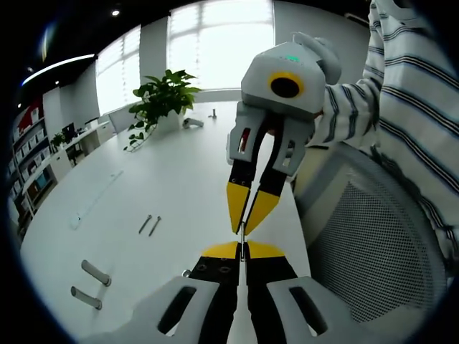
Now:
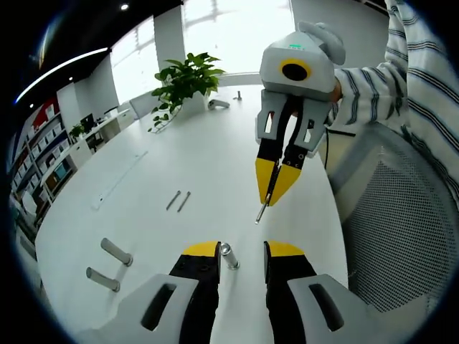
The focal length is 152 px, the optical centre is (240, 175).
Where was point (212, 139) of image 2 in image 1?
[184, 161]
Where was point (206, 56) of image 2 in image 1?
[184, 73]
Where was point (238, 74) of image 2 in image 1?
[216, 90]
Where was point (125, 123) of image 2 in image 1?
[104, 136]
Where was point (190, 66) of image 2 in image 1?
[167, 83]
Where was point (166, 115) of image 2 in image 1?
[141, 133]
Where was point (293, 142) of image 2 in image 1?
moved
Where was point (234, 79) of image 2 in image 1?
[211, 95]
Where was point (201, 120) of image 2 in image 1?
[175, 139]
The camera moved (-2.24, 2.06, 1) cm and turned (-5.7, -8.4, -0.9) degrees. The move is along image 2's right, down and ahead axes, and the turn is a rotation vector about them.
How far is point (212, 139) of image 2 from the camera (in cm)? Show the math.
In image 1: (184, 161)
Lens distortion: small
Without the rotation = (184, 161) rotated by (5.7, 8.4, 0.9) degrees = (208, 146)
Disparity in y = 146 - 139 = 7 px, too small to triangulate
Estimated depth ≈ 48.4 cm
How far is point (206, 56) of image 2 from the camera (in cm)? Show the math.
In image 1: (184, 73)
Lens distortion: too large to triangulate
Estimated depth ≈ 58.5 cm
